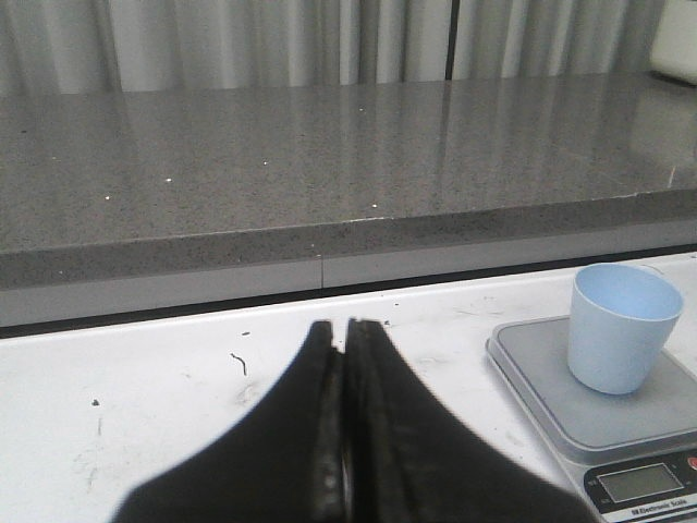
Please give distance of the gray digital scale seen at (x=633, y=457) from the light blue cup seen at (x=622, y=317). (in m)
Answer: 0.104 m.
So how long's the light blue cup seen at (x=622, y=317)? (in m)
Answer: 0.101 m.
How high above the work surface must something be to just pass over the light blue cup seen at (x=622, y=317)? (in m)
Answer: 0.121 m.
